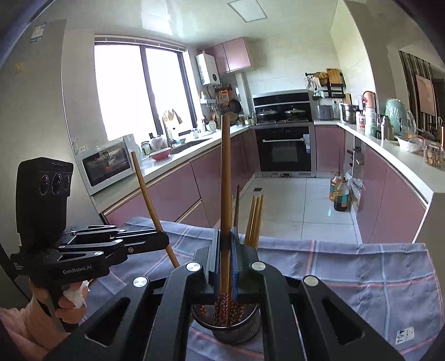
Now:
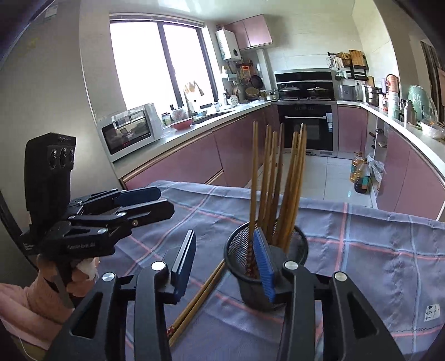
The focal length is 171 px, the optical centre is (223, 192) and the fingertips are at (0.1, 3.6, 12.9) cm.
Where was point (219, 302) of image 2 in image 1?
[194, 337]
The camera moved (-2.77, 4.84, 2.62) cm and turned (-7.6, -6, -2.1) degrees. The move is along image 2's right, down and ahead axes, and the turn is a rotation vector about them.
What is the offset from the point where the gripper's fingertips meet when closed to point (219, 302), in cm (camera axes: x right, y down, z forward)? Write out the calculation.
Match in image 1: (194, 337)
Lens distortion: too large to triangulate
Estimated depth ≈ 20.9 cm
Right of the camera ≈ -0.6 cm
Down from the camera ≈ 15.9 cm
From the fingertips = (right, down, depth) - fingertips = (-0.6, 15.9, 20.9) - (0.1, 3.6, 12.9) = (-0.7, 12.3, 8.0) cm
Between the fingers? no
